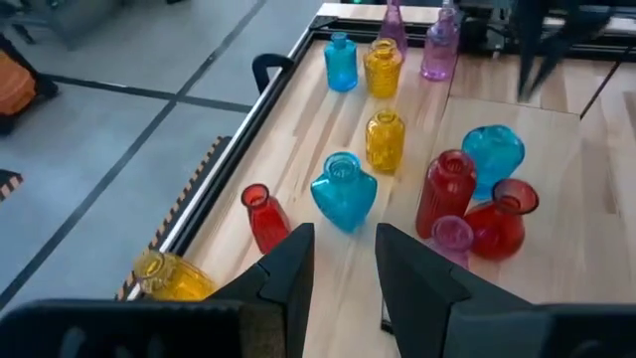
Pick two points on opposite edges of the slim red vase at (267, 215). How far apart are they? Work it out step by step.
Real size: about 4.9 cm
Edge pixels: (249, 223), (283, 209)
Size in the image = sqrt((283 - 249)^2 + (223 - 209)^2) = 37 px
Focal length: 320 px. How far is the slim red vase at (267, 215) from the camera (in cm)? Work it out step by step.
Depth = focal length * real size / size in the image = 320 * 4.9 / 37 = 42.4 cm
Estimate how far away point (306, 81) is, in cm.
71.5
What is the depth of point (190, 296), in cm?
41.5
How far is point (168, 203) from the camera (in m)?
1.66
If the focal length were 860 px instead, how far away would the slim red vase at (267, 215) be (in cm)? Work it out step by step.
Depth = focal length * real size / size in the image = 860 * 4.9 / 37 = 113.9 cm
